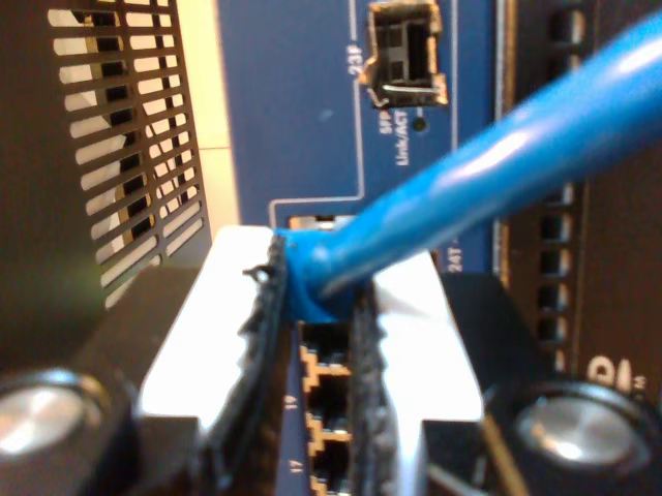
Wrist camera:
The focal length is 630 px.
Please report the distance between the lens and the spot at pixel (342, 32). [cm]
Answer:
10.2 cm
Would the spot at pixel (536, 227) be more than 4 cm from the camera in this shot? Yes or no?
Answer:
yes
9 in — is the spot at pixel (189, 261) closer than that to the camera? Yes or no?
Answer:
no
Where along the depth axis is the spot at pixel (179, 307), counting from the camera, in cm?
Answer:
8.5 cm
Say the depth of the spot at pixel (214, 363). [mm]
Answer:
74 mm
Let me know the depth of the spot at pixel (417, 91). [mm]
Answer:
102 mm
